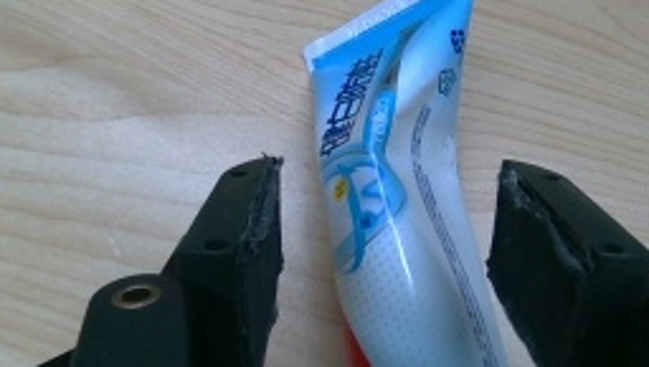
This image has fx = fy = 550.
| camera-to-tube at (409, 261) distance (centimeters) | 11 |
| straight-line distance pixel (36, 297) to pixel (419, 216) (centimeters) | 10 |
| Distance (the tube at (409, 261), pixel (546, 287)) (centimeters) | 4 |
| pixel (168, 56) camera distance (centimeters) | 18 |
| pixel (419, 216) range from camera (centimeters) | 12 |
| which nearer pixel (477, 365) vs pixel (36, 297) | pixel (477, 365) |
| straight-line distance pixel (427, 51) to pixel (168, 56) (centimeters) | 9 |
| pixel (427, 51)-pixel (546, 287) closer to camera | pixel (546, 287) |
